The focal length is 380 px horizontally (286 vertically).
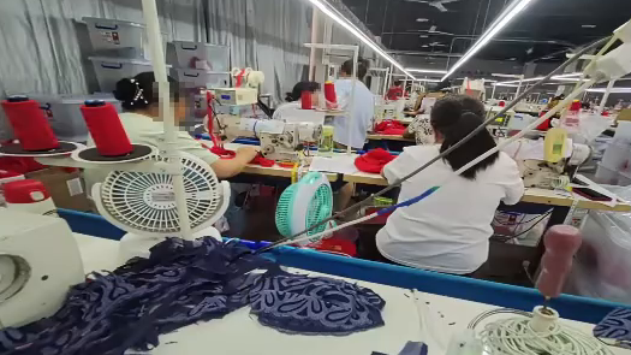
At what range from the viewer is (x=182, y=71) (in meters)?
3.945

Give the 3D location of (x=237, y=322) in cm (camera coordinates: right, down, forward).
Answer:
(-11.6, 29.2, 55.8)

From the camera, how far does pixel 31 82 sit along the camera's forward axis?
9.202ft

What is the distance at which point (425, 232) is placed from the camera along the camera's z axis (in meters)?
1.160

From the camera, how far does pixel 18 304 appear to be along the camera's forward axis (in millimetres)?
489

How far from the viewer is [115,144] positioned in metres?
0.641

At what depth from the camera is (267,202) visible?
96.70 inches

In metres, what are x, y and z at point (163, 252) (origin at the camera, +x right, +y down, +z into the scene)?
(-0.275, 0.184, 0.698)

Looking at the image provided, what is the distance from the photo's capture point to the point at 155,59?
585 mm

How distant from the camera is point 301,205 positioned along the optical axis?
3.962ft

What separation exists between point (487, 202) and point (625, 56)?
79.0cm

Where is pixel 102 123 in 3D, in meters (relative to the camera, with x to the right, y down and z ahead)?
(-0.322, -0.106, 0.615)

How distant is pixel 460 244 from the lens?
3.711 ft
